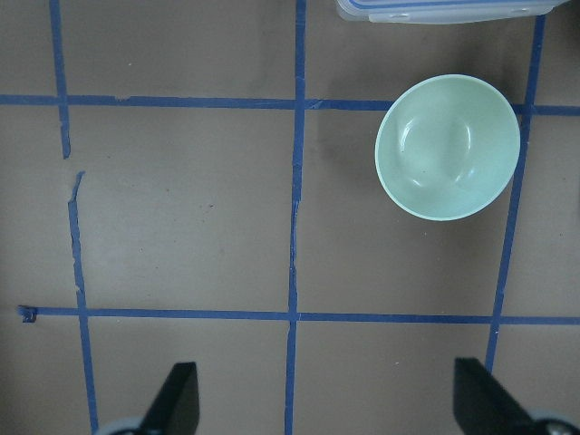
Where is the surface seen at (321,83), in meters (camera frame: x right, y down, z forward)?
(0.030, -0.137, 0.430)

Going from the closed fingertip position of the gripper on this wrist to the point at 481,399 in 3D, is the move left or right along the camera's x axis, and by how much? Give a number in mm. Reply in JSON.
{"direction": "right", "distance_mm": 44}

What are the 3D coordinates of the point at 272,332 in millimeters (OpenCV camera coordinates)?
(-23, 135, 497)

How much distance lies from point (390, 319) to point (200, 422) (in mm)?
270

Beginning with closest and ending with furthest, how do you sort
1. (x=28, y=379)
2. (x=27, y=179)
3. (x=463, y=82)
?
1. (x=463, y=82)
2. (x=27, y=179)
3. (x=28, y=379)

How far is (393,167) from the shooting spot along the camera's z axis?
43.5 cm

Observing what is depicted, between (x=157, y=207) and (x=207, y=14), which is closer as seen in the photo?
(x=207, y=14)

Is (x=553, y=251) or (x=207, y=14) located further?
(x=553, y=251)

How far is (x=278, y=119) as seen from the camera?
1.439 ft

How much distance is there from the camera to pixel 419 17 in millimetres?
352

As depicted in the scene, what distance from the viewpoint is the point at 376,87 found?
0.43 metres

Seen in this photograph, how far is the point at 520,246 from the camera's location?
47.2 centimetres

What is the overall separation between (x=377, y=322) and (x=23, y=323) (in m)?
0.42

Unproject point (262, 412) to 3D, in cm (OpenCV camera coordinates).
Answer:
(-3.7, 24.3, 52.4)

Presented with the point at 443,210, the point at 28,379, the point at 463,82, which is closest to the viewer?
the point at 463,82

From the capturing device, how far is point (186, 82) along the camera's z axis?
0.43 m

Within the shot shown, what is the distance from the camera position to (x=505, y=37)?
1.376 feet

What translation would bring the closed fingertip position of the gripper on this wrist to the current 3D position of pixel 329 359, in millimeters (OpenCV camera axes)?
(33, 112, 346)

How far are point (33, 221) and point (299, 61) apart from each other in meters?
0.34

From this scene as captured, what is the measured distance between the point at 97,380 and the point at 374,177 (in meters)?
0.41

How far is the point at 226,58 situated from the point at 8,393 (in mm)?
483

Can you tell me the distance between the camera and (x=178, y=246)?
1.549 feet

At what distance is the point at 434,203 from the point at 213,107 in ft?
0.81

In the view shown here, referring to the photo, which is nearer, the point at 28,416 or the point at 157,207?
the point at 157,207

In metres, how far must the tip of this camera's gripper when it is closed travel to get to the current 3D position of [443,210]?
0.30

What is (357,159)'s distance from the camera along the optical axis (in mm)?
449

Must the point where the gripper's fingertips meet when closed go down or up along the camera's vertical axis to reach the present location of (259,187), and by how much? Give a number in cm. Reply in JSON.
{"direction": "up", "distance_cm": 9.1}
